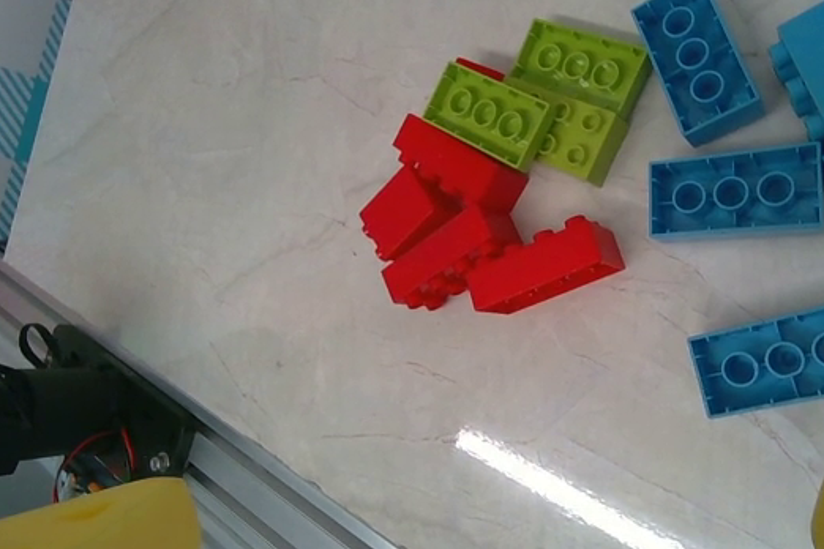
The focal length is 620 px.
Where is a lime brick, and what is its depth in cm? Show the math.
Position in the image: (494, 117)
Opposite edges: (474, 145), (504, 84)
Span in pixels = sqrt((504 - 474)^2 + (145 - 84)^2) = 68 px
Real span ≈ 3.2 cm
Distance from the camera = focal length * real span / span in pixels = 620 * 3.2 / 68 = 29.2 cm
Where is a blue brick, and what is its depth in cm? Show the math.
Position in the image: (712, 93)
Opposite edges: (661, 76), (733, 42)
Span in pixels = sqrt((733 - 661)^2 + (76 - 42)^2) = 80 px
Real span ≈ 3.1 cm
Distance from the camera = focal length * real span / span in pixels = 620 * 3.1 / 80 = 24.0 cm
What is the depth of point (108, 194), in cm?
51.2
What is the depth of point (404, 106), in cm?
35.6
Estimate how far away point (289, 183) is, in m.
0.399
